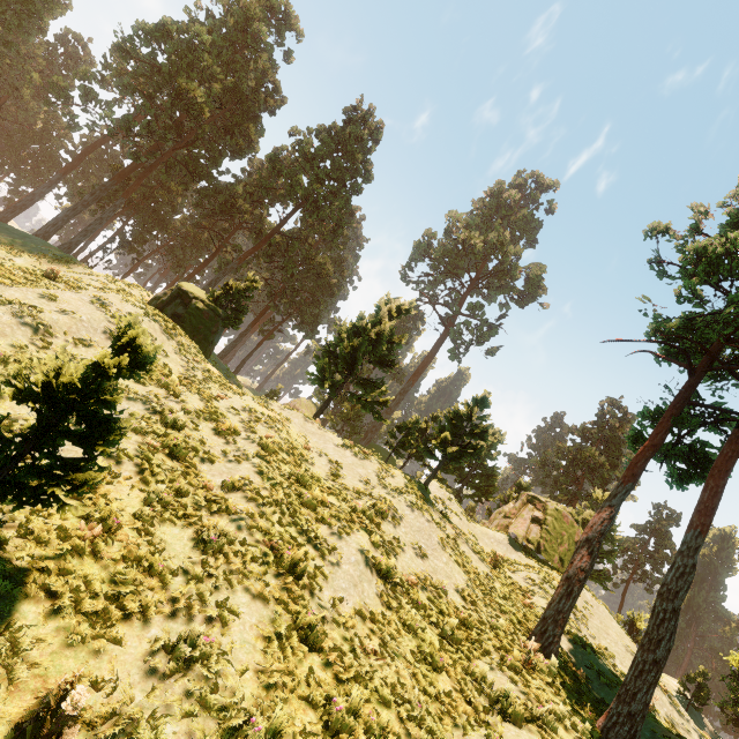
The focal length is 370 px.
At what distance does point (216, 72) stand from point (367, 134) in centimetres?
1614

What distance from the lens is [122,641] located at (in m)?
5.06

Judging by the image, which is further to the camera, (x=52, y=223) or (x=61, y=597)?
(x=52, y=223)

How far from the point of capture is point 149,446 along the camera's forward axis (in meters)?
9.26

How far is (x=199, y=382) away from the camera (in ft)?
51.1

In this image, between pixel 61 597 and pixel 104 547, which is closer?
pixel 61 597

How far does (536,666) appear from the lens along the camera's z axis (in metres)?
9.56

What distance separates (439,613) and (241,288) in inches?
816

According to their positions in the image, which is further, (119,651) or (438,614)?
(438,614)

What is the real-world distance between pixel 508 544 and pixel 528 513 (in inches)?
119

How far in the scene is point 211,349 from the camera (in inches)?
961

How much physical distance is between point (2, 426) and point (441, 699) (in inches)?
417

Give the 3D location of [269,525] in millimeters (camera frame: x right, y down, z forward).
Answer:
(-2399, 3758, 8875)

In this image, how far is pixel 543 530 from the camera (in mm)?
22953

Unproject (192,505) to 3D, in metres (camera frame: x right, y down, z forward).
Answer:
(-4.01, 3.07, 8.35)

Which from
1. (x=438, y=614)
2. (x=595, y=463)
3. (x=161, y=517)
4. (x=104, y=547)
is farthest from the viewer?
(x=595, y=463)

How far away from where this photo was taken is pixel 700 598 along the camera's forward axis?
67375 millimetres

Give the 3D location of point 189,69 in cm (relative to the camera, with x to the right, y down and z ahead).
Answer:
(-1824, -3044, 3753)

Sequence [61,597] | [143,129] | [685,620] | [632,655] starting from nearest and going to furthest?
[61,597]
[632,655]
[143,129]
[685,620]

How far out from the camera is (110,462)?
301 inches

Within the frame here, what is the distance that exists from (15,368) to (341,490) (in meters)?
10.8

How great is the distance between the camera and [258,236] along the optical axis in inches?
1799

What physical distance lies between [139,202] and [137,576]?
5664 centimetres
